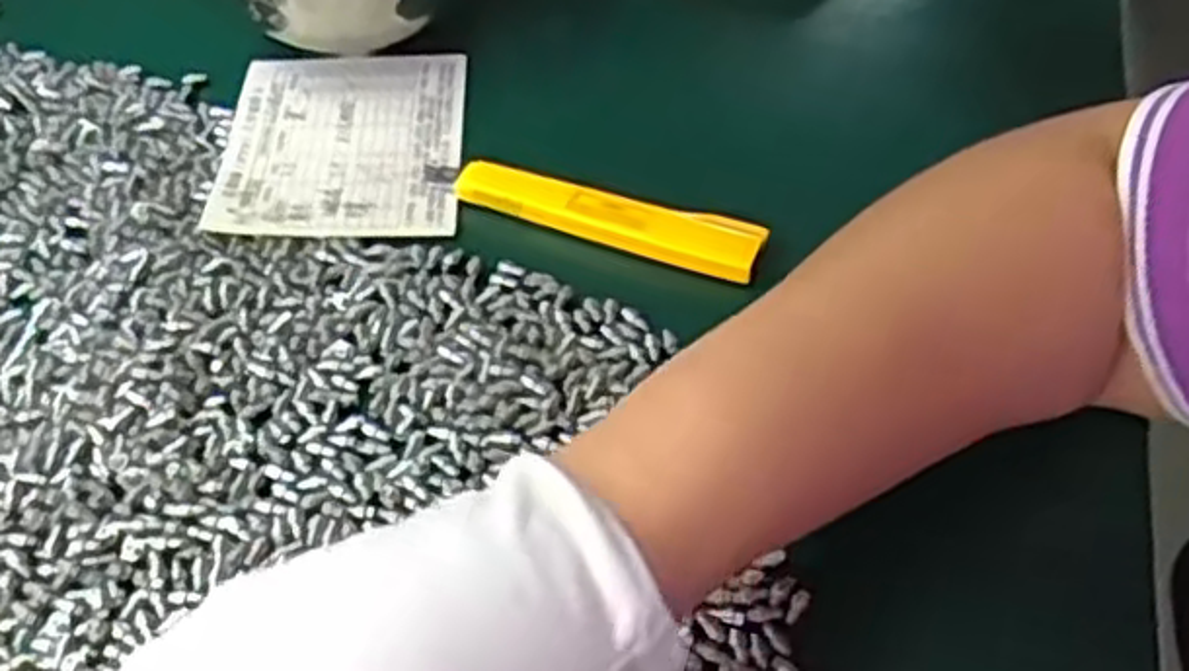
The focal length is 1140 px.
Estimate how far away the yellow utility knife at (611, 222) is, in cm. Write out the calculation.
Edges: (454, 181), (757, 257)
Physical span parallel to the image plane ≈ 11.0 cm
Apparent span = √((757 − 454)² + (257 − 181)²) = 312 px
Distance = focal length × physical span ÷ apparent span = 1140 × 11.0 ÷ 312 = 40.2 cm
